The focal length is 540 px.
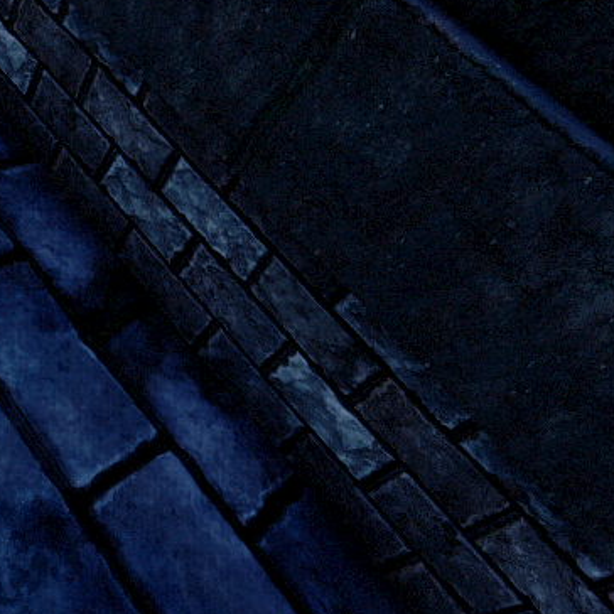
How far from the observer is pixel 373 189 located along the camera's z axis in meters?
1.16

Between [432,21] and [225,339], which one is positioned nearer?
[432,21]

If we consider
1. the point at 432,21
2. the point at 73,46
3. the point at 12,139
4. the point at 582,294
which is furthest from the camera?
the point at 12,139

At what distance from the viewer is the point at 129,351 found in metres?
1.45

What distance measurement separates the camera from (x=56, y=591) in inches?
40.3

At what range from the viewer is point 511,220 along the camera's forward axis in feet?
3.51

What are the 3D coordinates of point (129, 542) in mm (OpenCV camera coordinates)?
(-379, 485, 1161)

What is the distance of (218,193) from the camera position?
1.35 metres

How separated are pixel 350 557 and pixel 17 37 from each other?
1768 mm

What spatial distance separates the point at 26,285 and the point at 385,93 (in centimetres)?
101

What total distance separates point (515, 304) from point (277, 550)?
791 mm

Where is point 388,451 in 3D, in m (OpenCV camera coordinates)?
(0.18, 0.33, 1.40)

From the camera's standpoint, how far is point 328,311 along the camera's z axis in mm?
1332

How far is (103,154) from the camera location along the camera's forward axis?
1.48 metres

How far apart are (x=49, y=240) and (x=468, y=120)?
1.15 m

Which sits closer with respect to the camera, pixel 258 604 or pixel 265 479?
pixel 258 604

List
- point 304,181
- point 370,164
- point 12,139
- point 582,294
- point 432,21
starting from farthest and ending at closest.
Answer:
1. point 12,139
2. point 304,181
3. point 370,164
4. point 582,294
5. point 432,21

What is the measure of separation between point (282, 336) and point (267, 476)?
377 mm

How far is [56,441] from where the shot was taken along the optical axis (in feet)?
3.82

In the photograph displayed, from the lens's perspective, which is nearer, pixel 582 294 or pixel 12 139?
pixel 582 294

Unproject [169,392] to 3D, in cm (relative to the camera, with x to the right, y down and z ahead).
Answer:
(-38, 22, 145)

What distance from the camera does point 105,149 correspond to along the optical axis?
57.9 inches

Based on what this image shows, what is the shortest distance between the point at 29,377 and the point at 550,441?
1.11m
